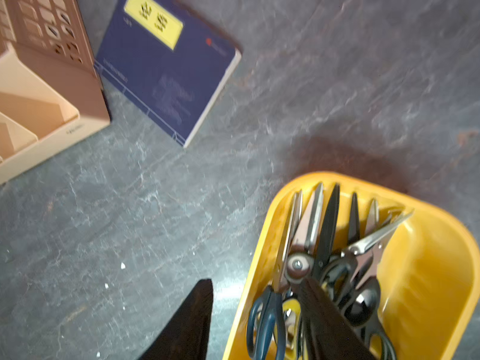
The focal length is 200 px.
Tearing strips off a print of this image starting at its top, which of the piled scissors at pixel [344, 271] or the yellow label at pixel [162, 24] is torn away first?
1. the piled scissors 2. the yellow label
2. the yellow label
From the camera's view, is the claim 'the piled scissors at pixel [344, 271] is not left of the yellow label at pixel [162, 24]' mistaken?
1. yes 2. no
2. no
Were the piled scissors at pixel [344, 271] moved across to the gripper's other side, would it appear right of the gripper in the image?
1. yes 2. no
2. no
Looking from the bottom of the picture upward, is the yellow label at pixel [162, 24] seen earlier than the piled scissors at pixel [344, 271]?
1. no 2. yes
1. no
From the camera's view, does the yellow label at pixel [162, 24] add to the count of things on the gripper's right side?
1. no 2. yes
1. no
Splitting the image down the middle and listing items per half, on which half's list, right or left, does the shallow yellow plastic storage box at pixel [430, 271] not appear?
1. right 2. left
2. left
